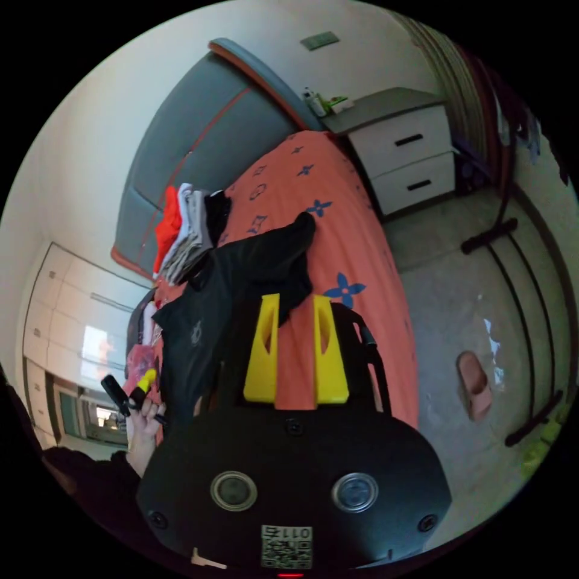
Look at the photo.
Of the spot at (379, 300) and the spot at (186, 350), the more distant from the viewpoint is the spot at (186, 350).
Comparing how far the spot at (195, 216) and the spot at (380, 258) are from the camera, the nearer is the spot at (380, 258).
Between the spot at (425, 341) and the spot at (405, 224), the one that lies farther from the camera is the spot at (405, 224).
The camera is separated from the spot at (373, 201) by 80.3 cm.
